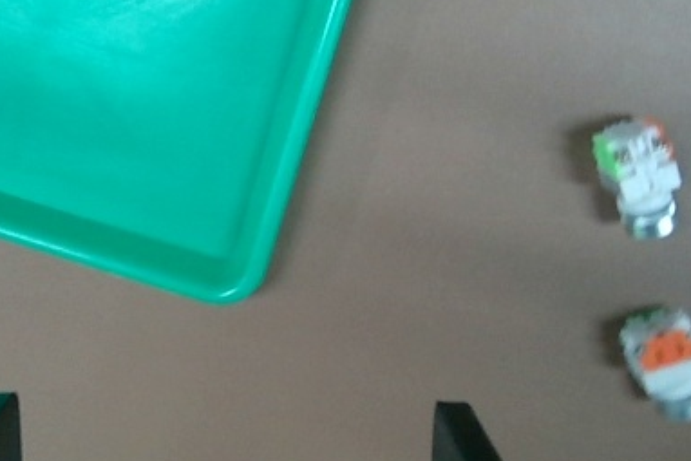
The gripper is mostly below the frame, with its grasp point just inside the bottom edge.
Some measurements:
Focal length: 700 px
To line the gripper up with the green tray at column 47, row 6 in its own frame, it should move 12 centimeters to the left and 14 centimeters up.
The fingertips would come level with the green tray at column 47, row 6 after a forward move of 26 centimeters.
